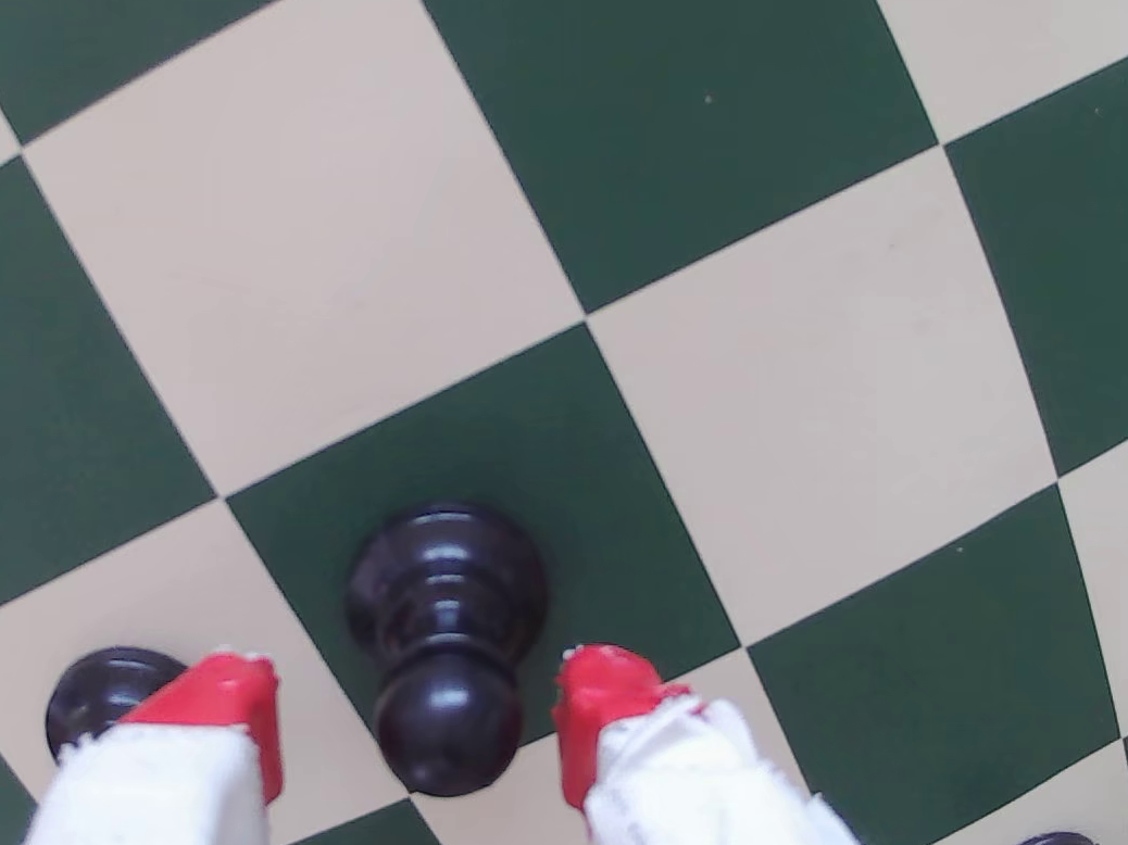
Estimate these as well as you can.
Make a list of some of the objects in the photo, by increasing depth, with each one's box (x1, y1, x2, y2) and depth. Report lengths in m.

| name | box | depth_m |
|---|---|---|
| black chess pawn | [344, 503, 549, 796] | 0.114 |
| black chess pawn | [45, 646, 186, 757] | 0.124 |

